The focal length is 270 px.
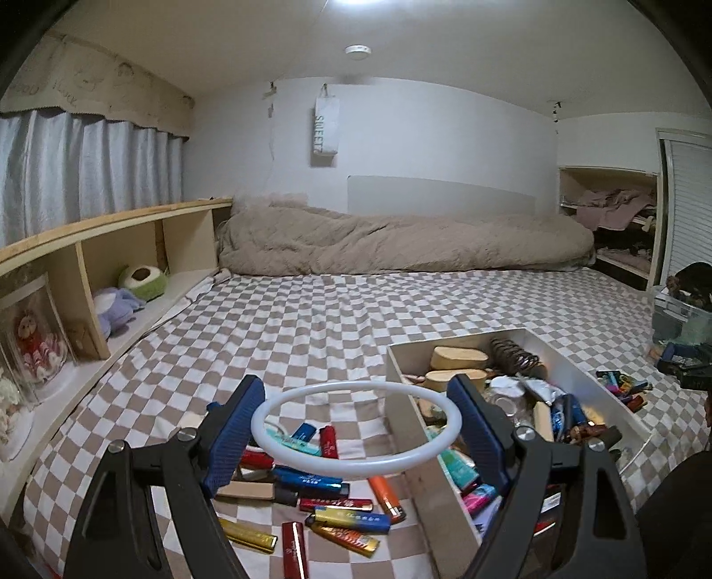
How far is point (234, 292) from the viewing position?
2.756 ft

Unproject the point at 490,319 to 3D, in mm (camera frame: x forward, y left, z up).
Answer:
(695, -382, -39)

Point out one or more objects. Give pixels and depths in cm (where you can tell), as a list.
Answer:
- checkered bed sheet (312,321): 70.7 cm
- open white box (405,419): 29.4 cm
- white plastic ring (412,463)
- beige duvet (401,241): 112.2 cm
- wooden shelf (111,232)

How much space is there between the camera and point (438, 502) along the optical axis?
0.186m

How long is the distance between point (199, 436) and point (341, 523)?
0.230m

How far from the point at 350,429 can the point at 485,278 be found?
908 millimetres

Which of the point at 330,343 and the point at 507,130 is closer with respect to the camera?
the point at 330,343

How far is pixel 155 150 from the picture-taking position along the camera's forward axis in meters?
0.831

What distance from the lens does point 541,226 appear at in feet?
3.940

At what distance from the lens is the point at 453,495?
0.163 metres

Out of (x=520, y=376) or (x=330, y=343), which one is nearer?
(x=520, y=376)

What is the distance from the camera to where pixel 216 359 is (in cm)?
50.0

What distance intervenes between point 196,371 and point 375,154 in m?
1.237

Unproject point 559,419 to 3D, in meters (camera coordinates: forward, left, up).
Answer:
(0.238, -0.248, -0.137)

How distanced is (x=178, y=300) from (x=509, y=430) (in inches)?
34.04

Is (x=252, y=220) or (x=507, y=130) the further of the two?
(x=507, y=130)

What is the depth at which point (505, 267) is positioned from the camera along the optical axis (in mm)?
1108

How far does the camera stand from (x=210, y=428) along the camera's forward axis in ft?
0.244
